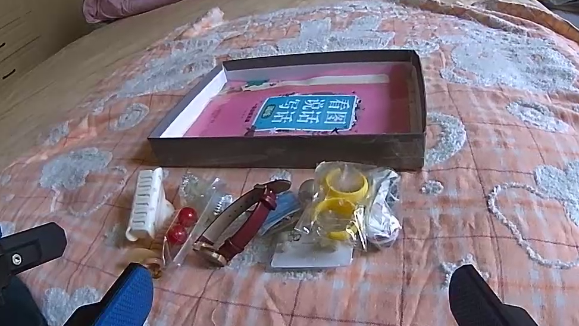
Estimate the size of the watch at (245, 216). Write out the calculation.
Physical size: about 9.2 cm
Edge pixels: (205, 257), (283, 179)
Apparent size = sqrt((283 - 205)^2 + (257 - 179)^2) = 110 px
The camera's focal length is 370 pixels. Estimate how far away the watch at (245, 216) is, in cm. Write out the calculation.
Depth = focal length * physical size / apparent size = 370 * 9.2 / 110 = 30.9 cm
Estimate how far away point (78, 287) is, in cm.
29.5
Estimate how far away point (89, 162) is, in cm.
45.9
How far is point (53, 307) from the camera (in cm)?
28.6
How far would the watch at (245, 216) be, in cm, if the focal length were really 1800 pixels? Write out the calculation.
Depth = focal length * physical size / apparent size = 1800 * 9.2 / 110 = 150.5 cm
